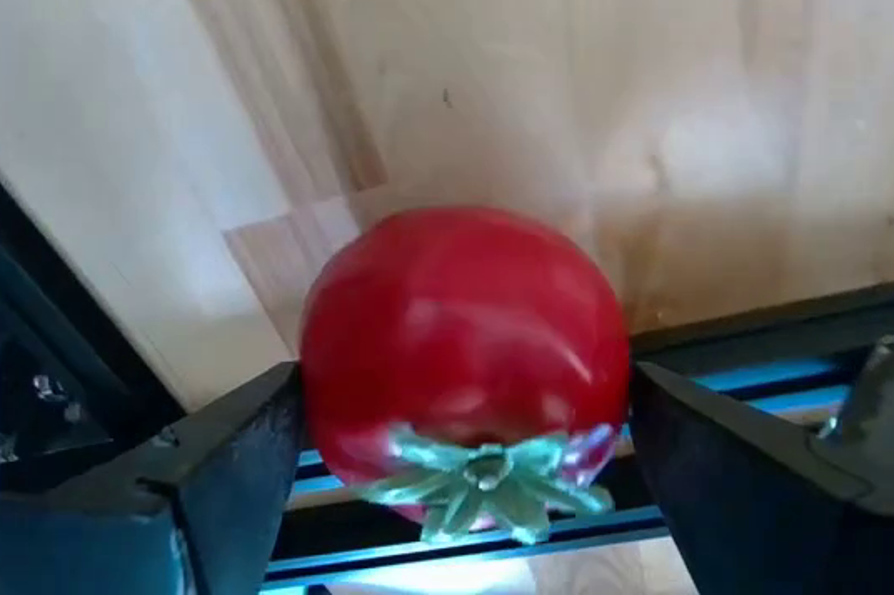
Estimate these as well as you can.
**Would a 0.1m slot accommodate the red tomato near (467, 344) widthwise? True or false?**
True

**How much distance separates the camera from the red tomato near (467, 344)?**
About 8.7cm.

